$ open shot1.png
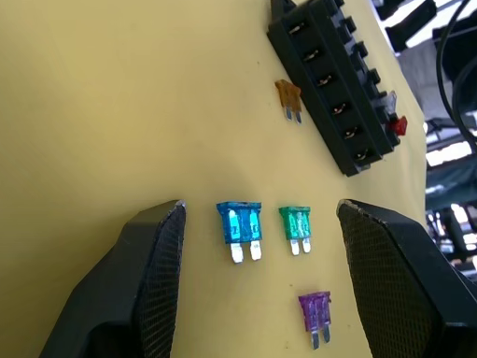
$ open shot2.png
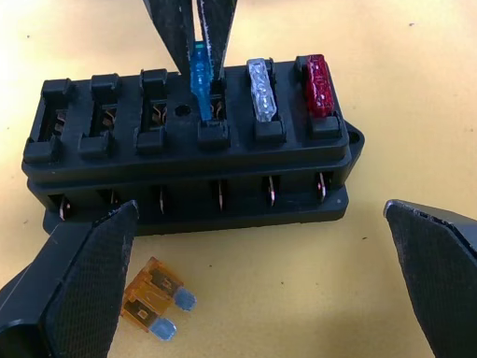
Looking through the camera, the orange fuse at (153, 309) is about 103 millimetres away.
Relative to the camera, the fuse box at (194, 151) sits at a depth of 100 millimetres.
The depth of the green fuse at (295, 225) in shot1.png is 139 millimetres.
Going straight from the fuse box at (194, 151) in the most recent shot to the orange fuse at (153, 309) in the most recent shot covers 46 millimetres.
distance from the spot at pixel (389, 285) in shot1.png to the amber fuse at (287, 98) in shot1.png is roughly 121 millimetres
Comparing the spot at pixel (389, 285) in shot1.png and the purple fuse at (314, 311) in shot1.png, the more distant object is the purple fuse at (314, 311) in shot1.png.
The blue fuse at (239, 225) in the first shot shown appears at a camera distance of 113 millimetres.
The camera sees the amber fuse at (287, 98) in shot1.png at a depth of 175 millimetres.
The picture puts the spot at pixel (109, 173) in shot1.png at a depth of 83 millimetres.
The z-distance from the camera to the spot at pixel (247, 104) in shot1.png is 143 millimetres.
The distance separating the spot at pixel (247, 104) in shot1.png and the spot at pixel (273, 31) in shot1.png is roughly 59 millimetres.
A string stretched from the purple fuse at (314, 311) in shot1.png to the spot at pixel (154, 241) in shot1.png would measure 84 millimetres.
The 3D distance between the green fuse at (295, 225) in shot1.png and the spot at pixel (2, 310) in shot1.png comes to 100 millimetres.
